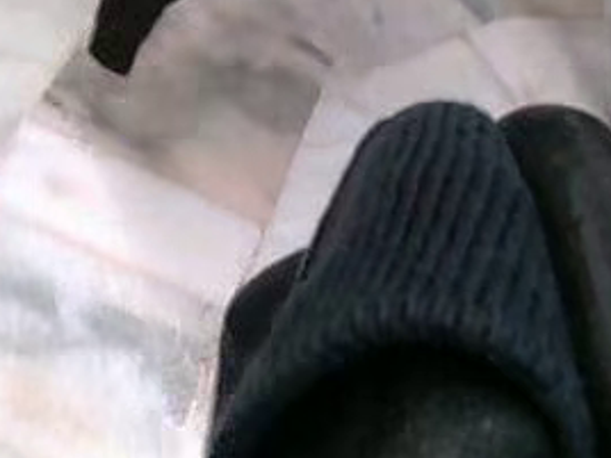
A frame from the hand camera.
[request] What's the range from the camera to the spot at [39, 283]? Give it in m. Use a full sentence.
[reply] Looking through the camera, the spot at [39, 283] is about 0.911 meters away.
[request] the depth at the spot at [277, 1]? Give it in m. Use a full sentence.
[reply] From the viewpoint of this photo, the spot at [277, 1] is 1.214 meters away.
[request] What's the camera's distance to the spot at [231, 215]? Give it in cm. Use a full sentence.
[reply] From where the picture was taken, the spot at [231, 215] is about 98.3 centimeters away.
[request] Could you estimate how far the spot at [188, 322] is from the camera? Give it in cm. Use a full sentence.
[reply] The spot at [188, 322] lies at roughly 90.2 centimeters from the camera.
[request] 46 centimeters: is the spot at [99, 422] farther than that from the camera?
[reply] Yes.
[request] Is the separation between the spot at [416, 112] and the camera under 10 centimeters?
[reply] Yes.
